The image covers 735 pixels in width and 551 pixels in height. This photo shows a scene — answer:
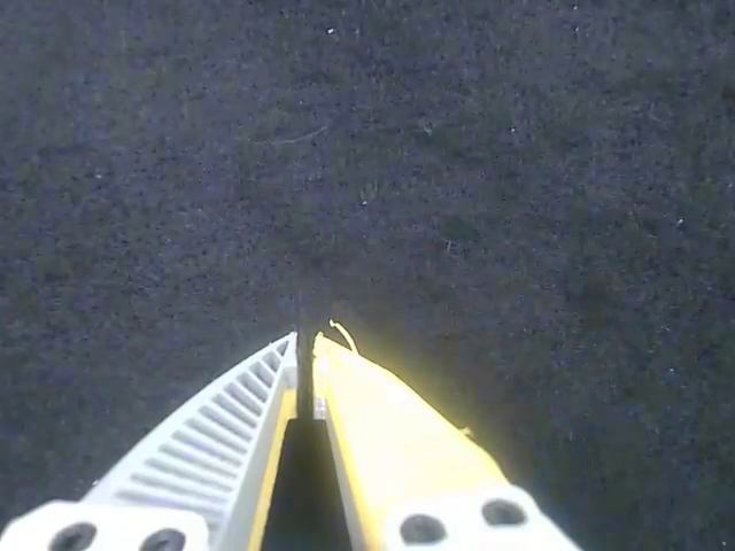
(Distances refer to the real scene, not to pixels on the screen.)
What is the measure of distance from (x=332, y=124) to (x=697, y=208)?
107 mm

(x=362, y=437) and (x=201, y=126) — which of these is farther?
(x=201, y=126)

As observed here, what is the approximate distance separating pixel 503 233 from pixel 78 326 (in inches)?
4.78

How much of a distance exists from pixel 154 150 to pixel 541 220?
4.44 inches

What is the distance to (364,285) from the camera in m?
0.146

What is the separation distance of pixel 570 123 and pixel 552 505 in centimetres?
10.5

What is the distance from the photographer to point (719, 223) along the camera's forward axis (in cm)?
14.9

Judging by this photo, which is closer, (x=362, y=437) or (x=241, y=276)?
(x=362, y=437)

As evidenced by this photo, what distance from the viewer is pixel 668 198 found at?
0.491 feet

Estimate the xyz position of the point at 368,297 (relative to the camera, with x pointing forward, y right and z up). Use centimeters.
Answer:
(14.4, 0.4, -0.8)

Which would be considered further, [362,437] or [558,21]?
[558,21]

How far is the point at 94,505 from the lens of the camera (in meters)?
0.075

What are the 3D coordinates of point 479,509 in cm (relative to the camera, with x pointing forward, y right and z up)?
(7.3, 1.7, -3.4)

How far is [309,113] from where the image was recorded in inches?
6.01

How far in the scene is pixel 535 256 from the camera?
14.7cm

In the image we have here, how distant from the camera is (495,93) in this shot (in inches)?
6.04

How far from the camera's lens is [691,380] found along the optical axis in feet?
0.473

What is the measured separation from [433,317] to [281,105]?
75 millimetres

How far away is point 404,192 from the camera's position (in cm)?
15.0

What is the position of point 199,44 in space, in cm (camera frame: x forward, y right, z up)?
(15.5, -4.6, 6.7)

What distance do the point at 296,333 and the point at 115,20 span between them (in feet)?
0.358
